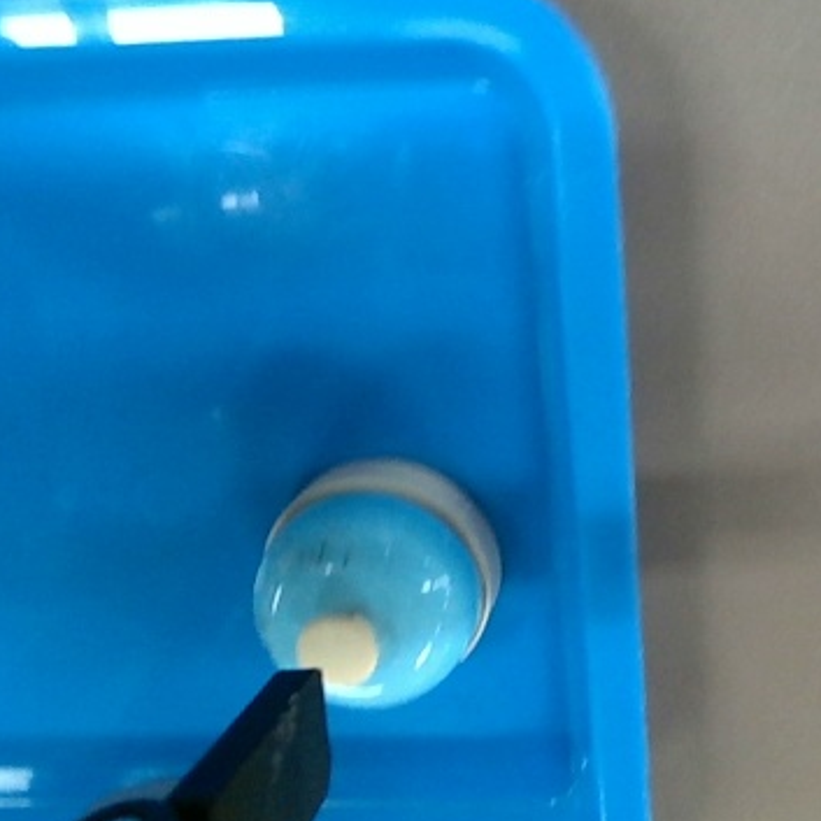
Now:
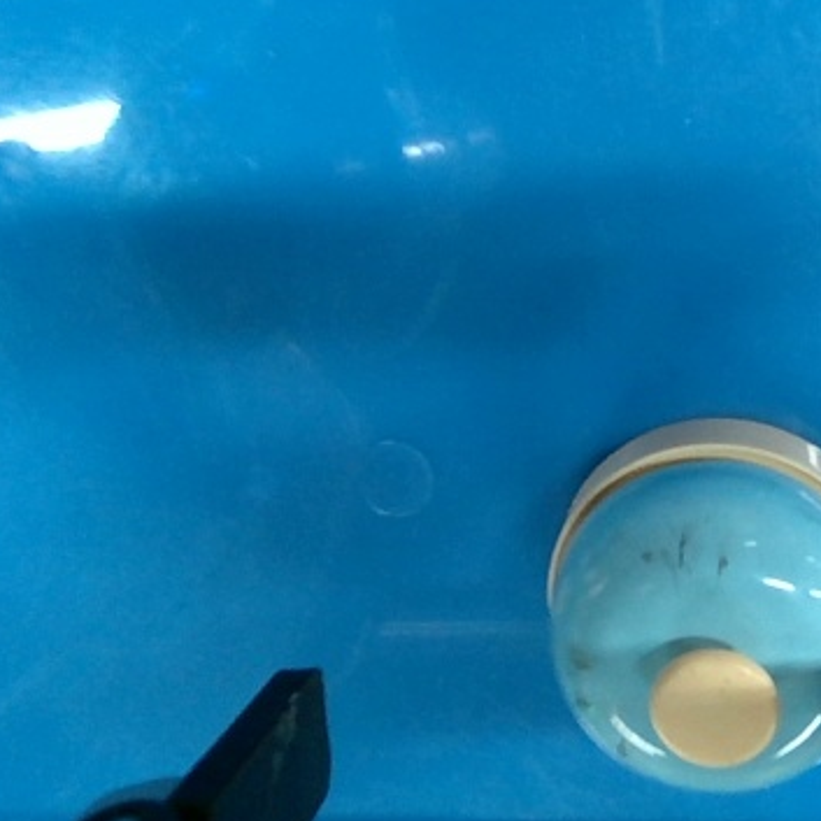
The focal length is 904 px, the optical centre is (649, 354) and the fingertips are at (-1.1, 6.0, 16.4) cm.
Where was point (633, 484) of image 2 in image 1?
[306, 507]
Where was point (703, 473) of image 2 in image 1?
[349, 500]
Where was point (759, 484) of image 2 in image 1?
[382, 508]
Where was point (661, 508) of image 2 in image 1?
[316, 524]
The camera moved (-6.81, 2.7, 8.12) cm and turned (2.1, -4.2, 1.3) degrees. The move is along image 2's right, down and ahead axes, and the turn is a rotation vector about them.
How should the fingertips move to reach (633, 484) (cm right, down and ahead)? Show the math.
Match in image 1: (306, 507)
Lens distortion: small
With the camera's turn undone = (306, 507) rotated by (-2.1, 4.2, -1.3) degrees = (382, 544)
Shift in x = 382 - 633 = -251 px
Pixels from centre = 382 - 649 = -267 px
Depth = (focal length × move right - pixels from centre × move ahead) / shift = (904 × (-6.81) - (-267) × 8.12) / (-251) = (-6156.24 - (-2168.04)) / (-251) = -3988.2 / (-251) = 15.9 cm
Right of the camera = (x - centre x) × depth / focal length = (633 - 649) × 15.9 / 904 = -0.3 cm
Down from the camera = (y - centre y) × depth / focal length = (484 - 354) × 15.9 / 904 = 2.3 cm
From the fingertips = (right, down, depth) - fingertips = (-0.3, 2.3, 15.9) - (-1.1, 6.0, 16.4) = (0.8, -3.7, -0.5) cm
Would the fingertips close on that exact spot? no
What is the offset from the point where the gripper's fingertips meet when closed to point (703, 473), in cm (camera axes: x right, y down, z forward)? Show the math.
Match in image 1: (349, 500)
Lens distortion: small
With the camera's turn undone = (349, 500) rotated by (-2.1, 4.2, -1.3) degrees = (423, 537)
Shift in x = 423 - 703 = -280 px
Pixels from centre = 423 - 649 = -226 px
Depth = (focal length × move right - pixels from centre × move ahead) / shift = (904 × (-6.81) - (-226) × 8.12) / (-280) = (-6156.24 - (-1835.12)) / (-280) = -4321.12 / (-280) = 15.4 cm
Right of the camera = (x - centre x) × depth / focal length = (703 - 649) × 15.4 / 904 = 0.9 cm
Down from the camera = (y - centre y) × depth / focal length = (473 - 354) × 15.4 / 904 = 2.0 cm
From the fingertips = (right, down, depth) - fingertips = (0.9, 2.0, 15.4) - (-1.1, 6.0, 16.4) = (2.0, -4.0, -1.0) cm
Would the fingertips close on that exact spot? no
